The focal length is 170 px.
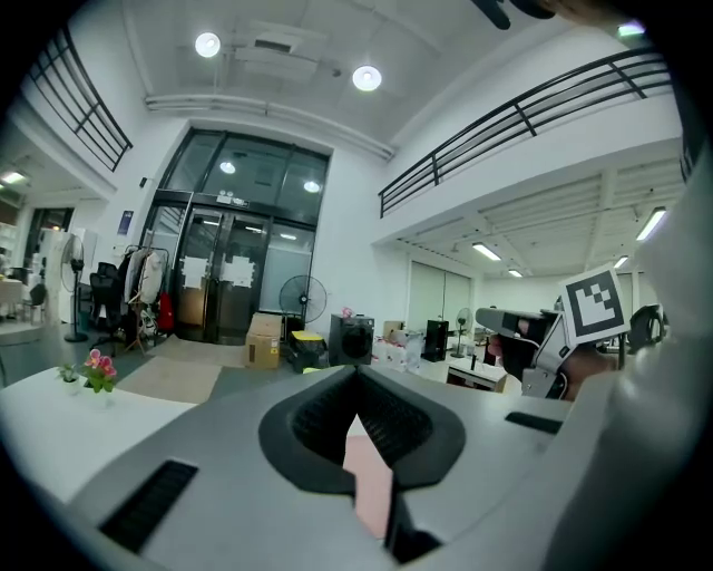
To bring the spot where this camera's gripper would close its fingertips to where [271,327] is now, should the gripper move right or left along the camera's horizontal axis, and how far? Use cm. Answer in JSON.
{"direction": "left", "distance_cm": 149.9}

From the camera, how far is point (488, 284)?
6349 millimetres

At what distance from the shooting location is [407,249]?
474.2 cm

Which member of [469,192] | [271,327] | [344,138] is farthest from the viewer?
[344,138]

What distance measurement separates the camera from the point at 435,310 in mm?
5377

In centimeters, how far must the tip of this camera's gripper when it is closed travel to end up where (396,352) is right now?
335.6

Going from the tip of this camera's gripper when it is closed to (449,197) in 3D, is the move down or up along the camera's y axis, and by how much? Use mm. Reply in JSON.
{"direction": "up", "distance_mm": 1380}

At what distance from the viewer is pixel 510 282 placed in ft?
18.03

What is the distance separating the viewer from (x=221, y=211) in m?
2.94

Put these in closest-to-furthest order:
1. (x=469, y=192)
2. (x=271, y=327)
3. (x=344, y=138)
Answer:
(x=469, y=192) → (x=271, y=327) → (x=344, y=138)

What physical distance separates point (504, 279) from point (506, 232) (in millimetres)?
4290

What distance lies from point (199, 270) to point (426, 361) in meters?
5.90

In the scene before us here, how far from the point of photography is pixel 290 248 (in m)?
3.63

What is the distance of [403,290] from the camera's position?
463.3cm

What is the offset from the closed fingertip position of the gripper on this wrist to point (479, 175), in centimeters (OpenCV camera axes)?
(166.9, -153.4, 162.1)

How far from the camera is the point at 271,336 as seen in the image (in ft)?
8.23

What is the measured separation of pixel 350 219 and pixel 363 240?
2.026 ft

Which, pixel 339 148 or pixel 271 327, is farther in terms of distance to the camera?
pixel 339 148

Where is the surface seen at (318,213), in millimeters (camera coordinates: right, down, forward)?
(-904, -1765, 3913)

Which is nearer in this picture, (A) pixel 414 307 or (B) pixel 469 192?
(B) pixel 469 192

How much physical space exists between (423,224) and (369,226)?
165.5 cm

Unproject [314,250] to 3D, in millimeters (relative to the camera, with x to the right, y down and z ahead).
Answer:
(-885, -772, 3621)

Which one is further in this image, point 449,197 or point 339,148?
point 339,148

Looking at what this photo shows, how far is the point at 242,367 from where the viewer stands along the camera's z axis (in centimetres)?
225.4

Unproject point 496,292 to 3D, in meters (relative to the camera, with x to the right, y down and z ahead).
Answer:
(6.056, 0.315, 6.008)

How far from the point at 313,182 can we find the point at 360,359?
14.084 ft

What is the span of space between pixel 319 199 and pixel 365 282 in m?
2.43
